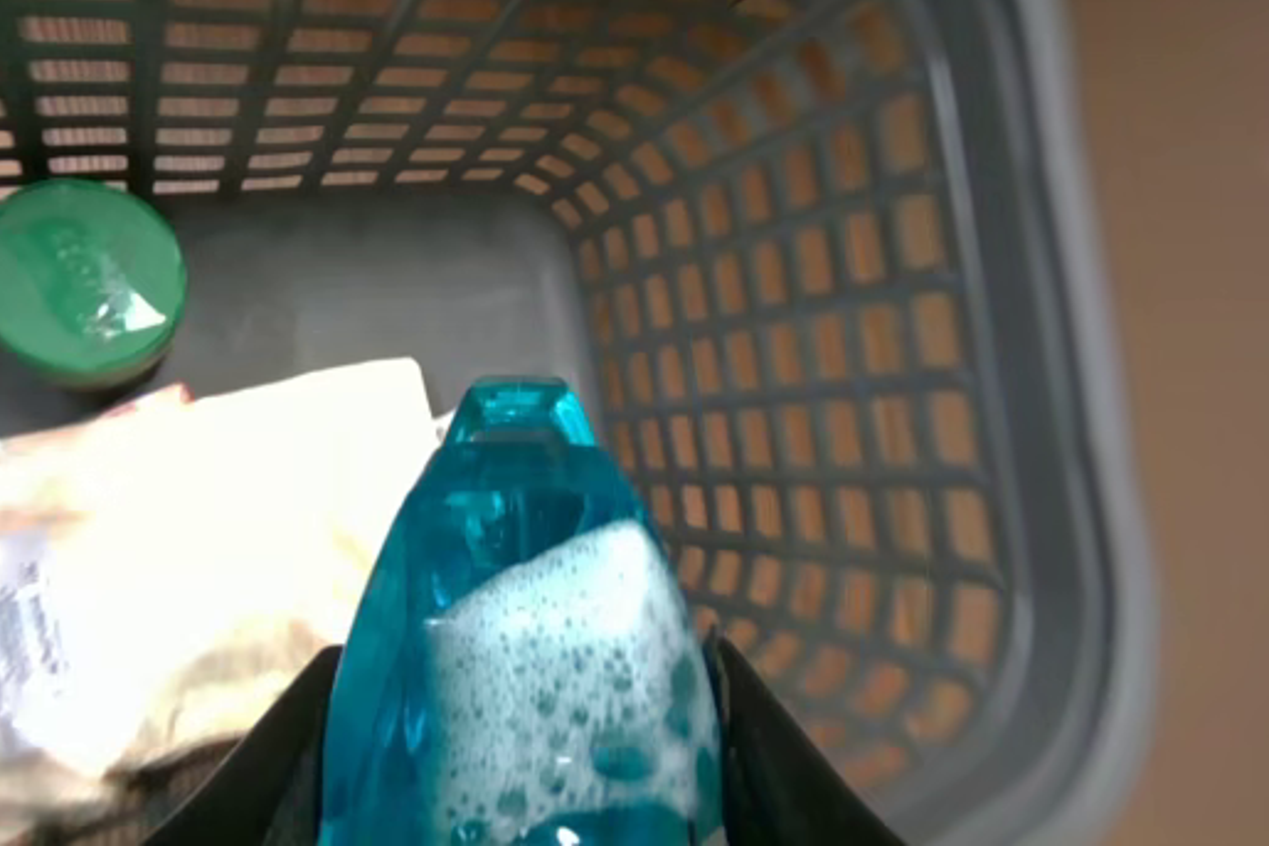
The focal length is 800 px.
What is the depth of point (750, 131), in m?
0.322
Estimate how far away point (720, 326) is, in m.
0.362
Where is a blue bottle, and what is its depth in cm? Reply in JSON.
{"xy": [521, 714], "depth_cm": 7.1}
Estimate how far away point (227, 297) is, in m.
0.365
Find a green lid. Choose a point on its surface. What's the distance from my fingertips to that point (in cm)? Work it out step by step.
Where the fingertips would meet: at (523, 687), depth ~ 9.5 cm
Green lid: at (77, 267), depth ~ 26.4 cm
Forward = object depth - fingertip depth = 26.4 - 9.5 = 16.9 cm
Right of the fingertips ~ -15.0 cm
Down from the fingertips ~ -7.9 cm
Total distance = sqrt(forward**2 + right**2 + down**2) = sqrt(16.9**2 + (-15.0)**2 + (-7.9)**2) = 23.9 cm
